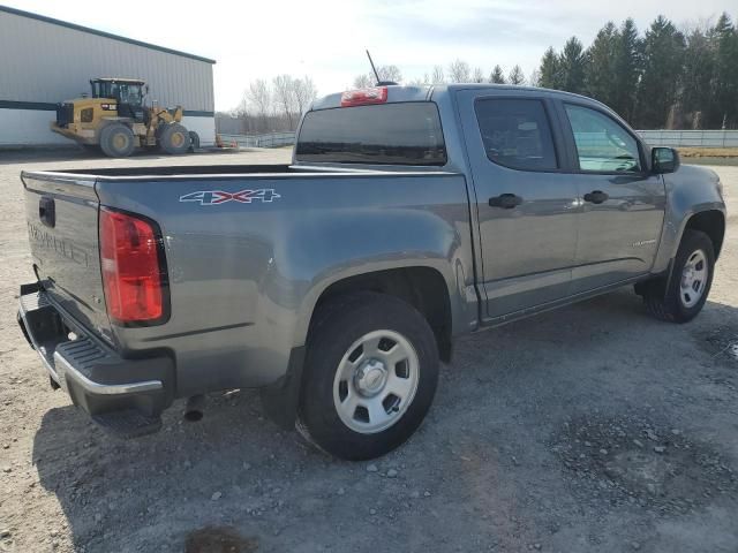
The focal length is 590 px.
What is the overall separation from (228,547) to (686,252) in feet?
14.9

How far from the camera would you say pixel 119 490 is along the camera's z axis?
9.32ft

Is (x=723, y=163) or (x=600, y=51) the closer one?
(x=723, y=163)

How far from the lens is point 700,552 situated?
8.04ft

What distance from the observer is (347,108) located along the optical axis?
4207mm

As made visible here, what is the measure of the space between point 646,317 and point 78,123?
83.8ft

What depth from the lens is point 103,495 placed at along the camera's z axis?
2787 mm

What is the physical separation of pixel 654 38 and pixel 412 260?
6902 centimetres

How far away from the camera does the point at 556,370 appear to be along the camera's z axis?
4.30 metres

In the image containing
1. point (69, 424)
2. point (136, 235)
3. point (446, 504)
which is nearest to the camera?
point (136, 235)

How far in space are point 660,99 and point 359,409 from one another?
67.4m

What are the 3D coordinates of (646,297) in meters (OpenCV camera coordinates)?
(2.51, 0.19, 5.39)

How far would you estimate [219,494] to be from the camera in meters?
2.82

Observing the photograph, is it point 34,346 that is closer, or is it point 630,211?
point 34,346

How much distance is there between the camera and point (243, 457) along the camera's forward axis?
313cm

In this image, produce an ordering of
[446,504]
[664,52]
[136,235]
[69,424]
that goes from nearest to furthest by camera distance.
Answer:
1. [136,235]
2. [446,504]
3. [69,424]
4. [664,52]

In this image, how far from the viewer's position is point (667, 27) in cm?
6088

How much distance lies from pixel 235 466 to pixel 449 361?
1339 mm

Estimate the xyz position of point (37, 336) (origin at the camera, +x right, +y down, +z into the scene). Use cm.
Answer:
(-171, 31, 307)

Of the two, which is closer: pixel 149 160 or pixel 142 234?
pixel 142 234

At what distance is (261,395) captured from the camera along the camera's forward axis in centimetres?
287

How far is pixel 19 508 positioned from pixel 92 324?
2.95 feet

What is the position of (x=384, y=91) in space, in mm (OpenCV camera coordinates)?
(102, -1213, 3898)
